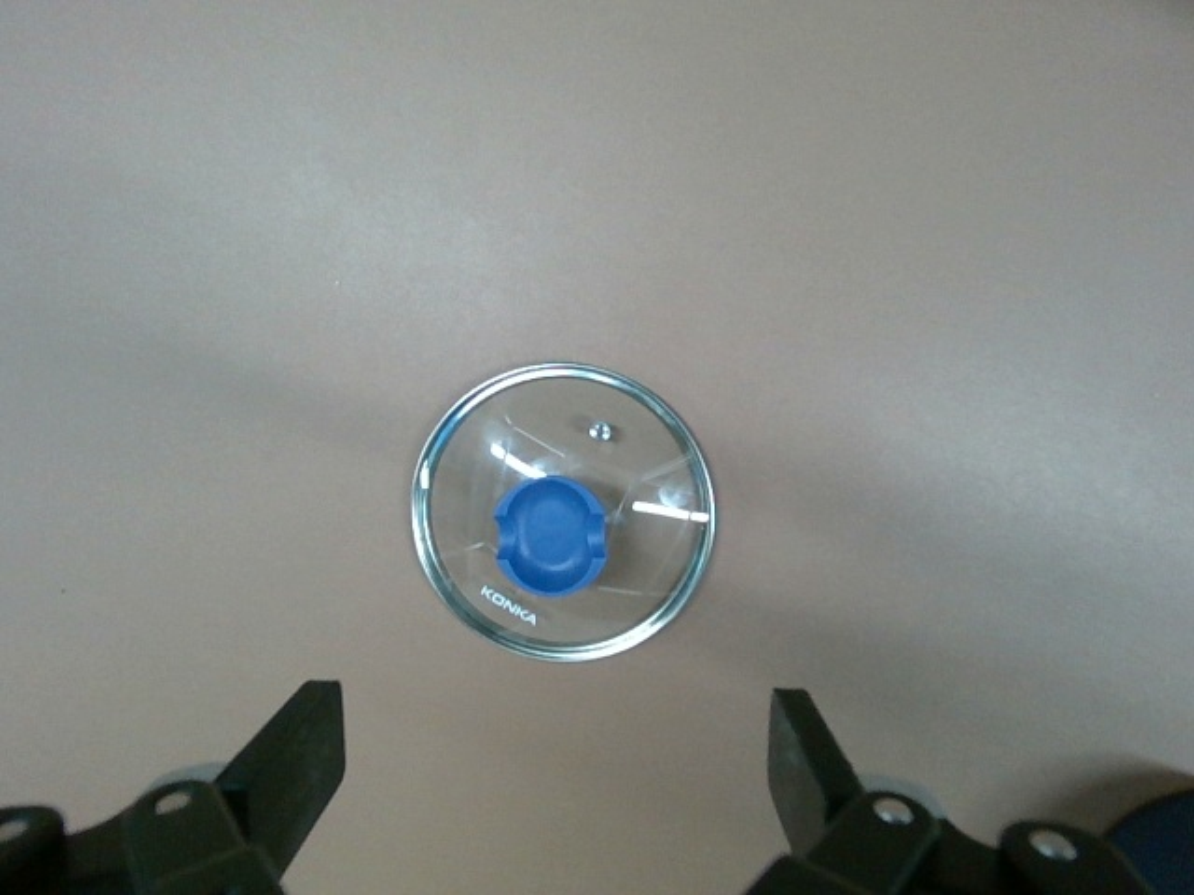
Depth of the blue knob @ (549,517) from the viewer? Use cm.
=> 36.1
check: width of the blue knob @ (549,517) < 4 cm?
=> No.
